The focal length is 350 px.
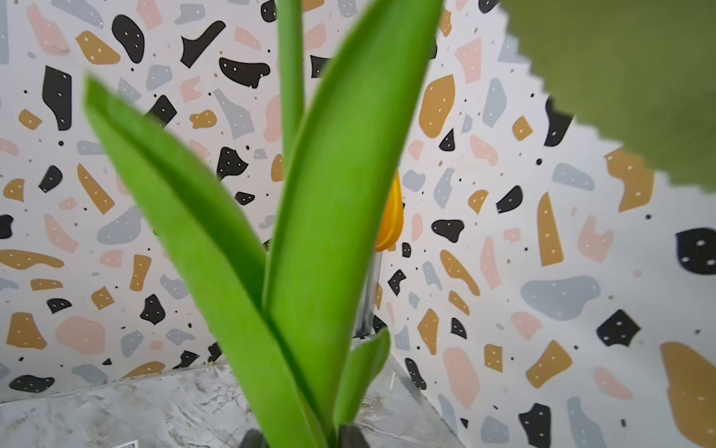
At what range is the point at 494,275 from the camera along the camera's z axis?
0.37 m

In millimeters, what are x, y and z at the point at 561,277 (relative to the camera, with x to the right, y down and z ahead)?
(166, 43, 317)

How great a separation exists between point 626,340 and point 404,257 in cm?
25.6

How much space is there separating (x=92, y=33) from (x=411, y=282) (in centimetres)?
46.2

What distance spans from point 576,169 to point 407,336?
0.942ft

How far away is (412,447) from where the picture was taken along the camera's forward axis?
381 millimetres

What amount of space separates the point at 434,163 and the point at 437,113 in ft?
0.17

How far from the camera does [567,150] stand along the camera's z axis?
31.1 cm

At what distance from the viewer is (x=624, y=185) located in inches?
10.97

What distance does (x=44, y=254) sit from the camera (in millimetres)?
365

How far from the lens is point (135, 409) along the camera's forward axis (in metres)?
0.36

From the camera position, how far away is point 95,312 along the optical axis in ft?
1.34

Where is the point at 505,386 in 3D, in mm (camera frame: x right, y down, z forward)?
(145, 153, 367)

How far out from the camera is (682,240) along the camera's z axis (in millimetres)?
254

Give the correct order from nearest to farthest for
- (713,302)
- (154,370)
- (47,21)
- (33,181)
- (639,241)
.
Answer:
1. (713,302)
2. (639,241)
3. (47,21)
4. (33,181)
5. (154,370)

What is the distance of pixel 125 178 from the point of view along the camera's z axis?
0.190ft

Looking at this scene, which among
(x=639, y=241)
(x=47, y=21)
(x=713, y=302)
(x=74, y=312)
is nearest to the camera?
(x=713, y=302)

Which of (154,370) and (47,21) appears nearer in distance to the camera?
(47,21)

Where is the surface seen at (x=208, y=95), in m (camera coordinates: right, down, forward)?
(-0.183, -0.145, 0.409)

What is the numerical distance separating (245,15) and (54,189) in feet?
0.95

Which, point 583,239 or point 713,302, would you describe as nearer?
point 713,302

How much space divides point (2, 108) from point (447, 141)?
1.576 ft

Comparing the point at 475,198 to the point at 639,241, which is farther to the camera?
the point at 475,198
